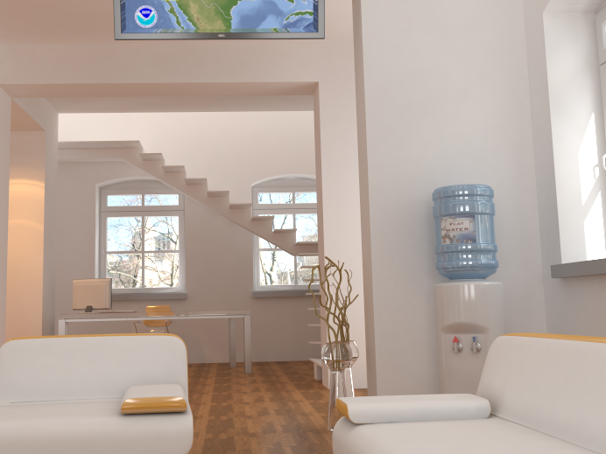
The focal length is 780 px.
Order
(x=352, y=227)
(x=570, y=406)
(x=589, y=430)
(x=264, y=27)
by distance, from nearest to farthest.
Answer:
1. (x=589, y=430)
2. (x=570, y=406)
3. (x=264, y=27)
4. (x=352, y=227)

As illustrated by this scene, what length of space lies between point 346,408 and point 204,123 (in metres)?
9.10

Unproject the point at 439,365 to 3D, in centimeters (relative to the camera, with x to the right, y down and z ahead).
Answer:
(82, 83, 478)

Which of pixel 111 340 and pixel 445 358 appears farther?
pixel 445 358

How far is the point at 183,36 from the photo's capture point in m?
5.03

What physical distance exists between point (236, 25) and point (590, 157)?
7.92 ft

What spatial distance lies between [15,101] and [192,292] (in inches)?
165

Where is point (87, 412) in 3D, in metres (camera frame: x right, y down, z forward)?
(-0.91, 0.78, 3.27)

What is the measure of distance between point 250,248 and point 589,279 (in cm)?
730

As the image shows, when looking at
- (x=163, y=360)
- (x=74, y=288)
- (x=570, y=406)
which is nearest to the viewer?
(x=570, y=406)

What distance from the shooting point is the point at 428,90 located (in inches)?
206

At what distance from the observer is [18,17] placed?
6758 mm

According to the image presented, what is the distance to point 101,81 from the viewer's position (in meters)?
7.48

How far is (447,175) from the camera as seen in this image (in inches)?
204

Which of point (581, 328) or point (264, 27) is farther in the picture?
point (264, 27)

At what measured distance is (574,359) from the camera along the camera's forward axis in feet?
8.17

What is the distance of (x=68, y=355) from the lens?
3.72 m

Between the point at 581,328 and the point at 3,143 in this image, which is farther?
the point at 3,143

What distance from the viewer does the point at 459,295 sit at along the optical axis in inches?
184

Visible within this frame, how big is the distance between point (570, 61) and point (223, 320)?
7.28 m

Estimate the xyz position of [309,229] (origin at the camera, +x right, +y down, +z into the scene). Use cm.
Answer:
(11, 4, 1364)

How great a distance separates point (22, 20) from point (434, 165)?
4049mm

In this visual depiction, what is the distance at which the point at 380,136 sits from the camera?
16.9ft
